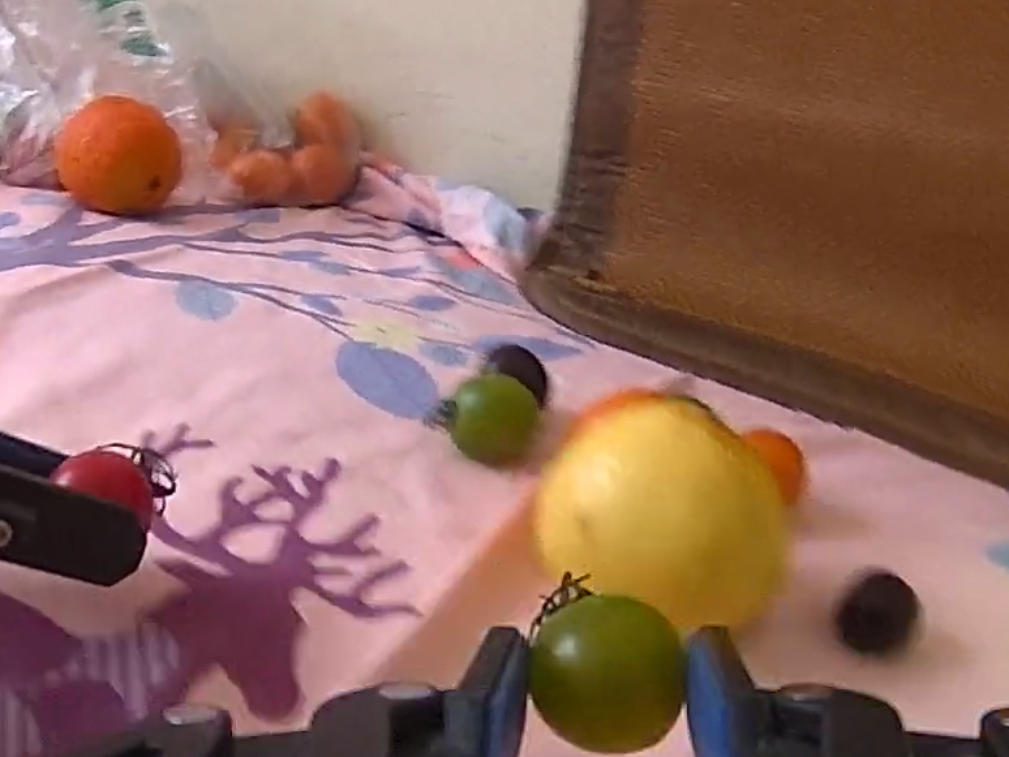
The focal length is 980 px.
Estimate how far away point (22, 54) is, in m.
0.475
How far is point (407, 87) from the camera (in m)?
0.560
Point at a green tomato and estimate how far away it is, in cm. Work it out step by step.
Location: (605, 671)
Opposite edges: (579, 748), (631, 597)
Size in pixels = sqrt((631 - 579)^2 + (748 - 597)^2) = 160 px
Actual size: about 2.4 cm
Distance = focal length * actual size / size in pixels = 980 * 2.4 / 160 = 14.7 cm
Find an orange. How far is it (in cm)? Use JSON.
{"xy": [116, 155], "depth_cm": 43.3}
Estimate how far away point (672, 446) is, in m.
0.231
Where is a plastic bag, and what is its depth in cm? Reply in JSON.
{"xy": [12, 13], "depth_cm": 47.7}
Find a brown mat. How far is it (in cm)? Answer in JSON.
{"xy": [940, 107], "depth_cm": 43.5}
